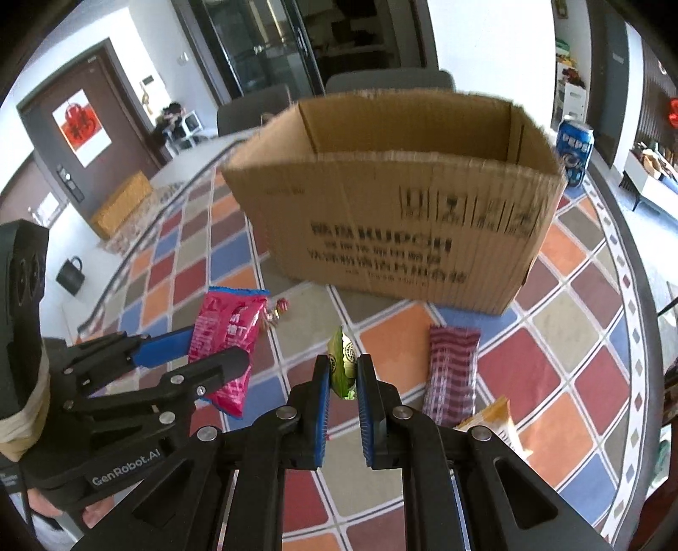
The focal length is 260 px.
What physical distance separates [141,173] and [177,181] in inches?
7.91

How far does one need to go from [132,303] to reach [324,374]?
459mm

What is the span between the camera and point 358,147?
26.3 centimetres

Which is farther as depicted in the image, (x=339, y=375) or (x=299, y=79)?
(x=299, y=79)

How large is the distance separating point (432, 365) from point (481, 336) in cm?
5.4

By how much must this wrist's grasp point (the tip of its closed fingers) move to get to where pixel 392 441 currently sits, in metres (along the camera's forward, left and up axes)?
(-0.062, -0.013, -0.007)

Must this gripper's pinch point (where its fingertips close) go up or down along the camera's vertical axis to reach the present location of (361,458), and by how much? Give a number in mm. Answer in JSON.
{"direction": "down", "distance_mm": 93}

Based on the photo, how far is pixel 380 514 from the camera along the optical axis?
14.3 centimetres

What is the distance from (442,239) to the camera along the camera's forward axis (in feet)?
0.510

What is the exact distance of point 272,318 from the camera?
0.859 feet

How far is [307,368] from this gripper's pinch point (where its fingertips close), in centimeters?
10.9

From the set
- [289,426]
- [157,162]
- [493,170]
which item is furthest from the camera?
[157,162]

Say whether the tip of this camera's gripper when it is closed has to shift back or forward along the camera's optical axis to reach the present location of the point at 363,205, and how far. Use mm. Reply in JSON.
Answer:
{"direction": "forward", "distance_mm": 27}

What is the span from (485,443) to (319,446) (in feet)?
0.154

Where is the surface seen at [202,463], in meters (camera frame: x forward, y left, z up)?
(0.049, 0.036, -0.044)

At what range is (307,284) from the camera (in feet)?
0.923

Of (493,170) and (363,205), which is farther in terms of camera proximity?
(363,205)

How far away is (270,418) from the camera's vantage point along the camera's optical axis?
70 mm

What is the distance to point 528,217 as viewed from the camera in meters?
0.112

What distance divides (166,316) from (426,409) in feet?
1.145

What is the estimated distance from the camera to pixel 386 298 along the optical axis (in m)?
0.249

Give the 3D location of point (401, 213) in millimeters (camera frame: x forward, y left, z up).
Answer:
(150, -35, 47)

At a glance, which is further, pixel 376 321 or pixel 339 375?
pixel 376 321

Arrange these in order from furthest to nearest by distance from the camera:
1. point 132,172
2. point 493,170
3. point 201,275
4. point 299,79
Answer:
1. point 132,172
2. point 299,79
3. point 201,275
4. point 493,170

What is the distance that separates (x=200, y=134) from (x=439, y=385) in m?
2.272

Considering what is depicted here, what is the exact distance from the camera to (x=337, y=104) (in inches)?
8.74

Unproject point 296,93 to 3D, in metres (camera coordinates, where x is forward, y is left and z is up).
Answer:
(1.355, 0.311, 1.327)
